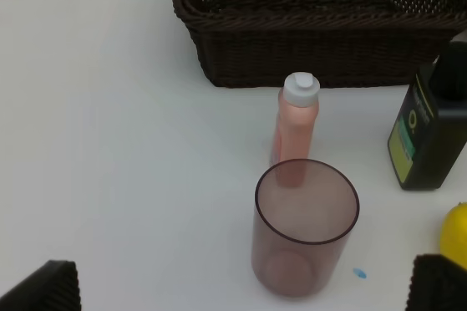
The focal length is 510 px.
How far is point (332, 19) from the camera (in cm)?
47.8
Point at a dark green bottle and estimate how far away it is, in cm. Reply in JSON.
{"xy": [433, 126], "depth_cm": 40.1}
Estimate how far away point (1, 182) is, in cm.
46.9
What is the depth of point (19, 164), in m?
0.483
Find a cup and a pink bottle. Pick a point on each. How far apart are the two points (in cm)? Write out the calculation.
Cup: at (304, 226), depth: about 37.4 cm
Pink bottle: at (296, 126), depth: about 40.5 cm
Gap in the image plane: about 7.6 cm
Depth gap = 40.5 - 37.4 = 3.1 cm
Total distance = sqrt(gap in the image plane^2 + depth gap^2) = sqrt(7.6^2 + 3.1^2) = 8.2 cm
